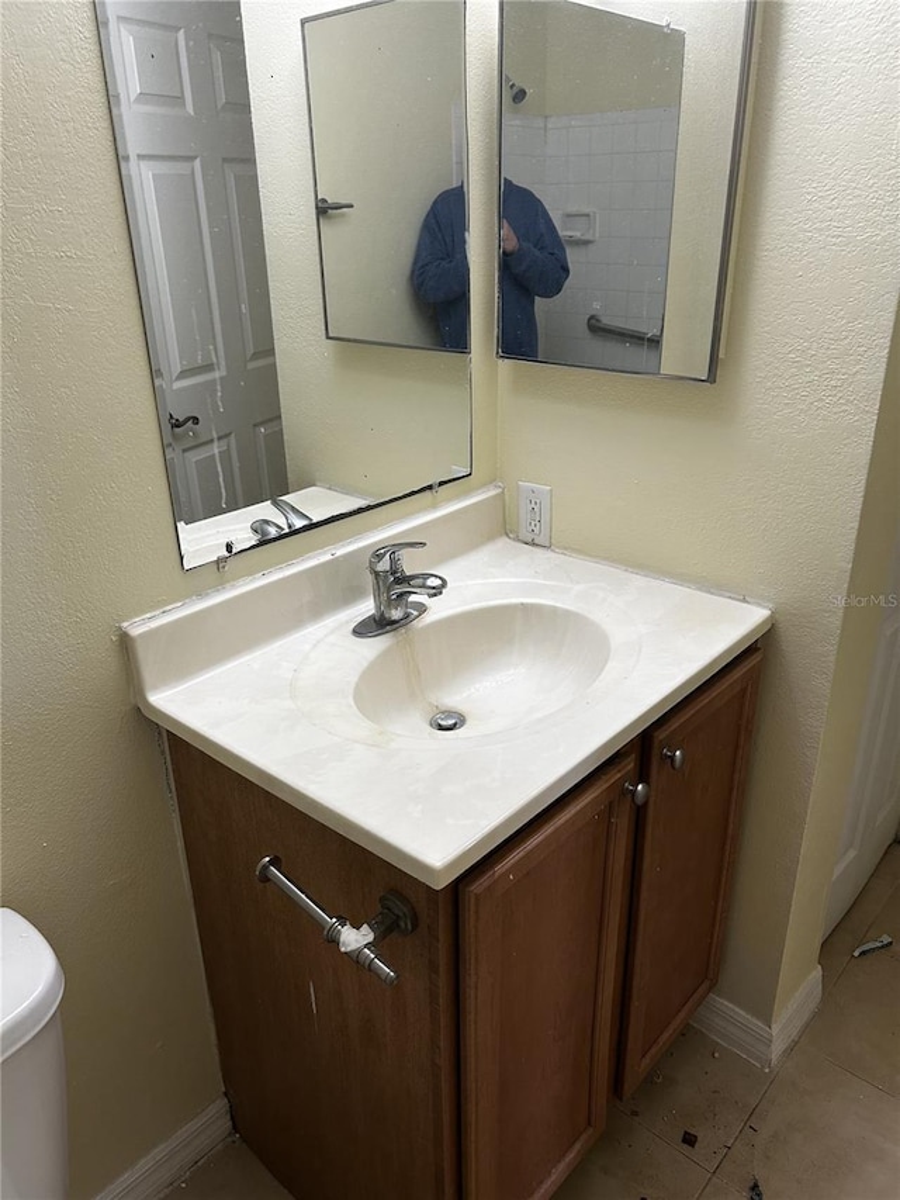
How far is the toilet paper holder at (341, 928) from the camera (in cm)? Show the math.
Endpoints: (255, 874), (395, 971)
Actual span ≈ 18.1 cm
Apparent span = √((395 − 255)² + (971 − 874)²) = 170 px
Focal length ≈ 870 px
Distance from the camera = focal length × actual span / apparent span = 870 × 18.1 / 170 = 92.6 cm
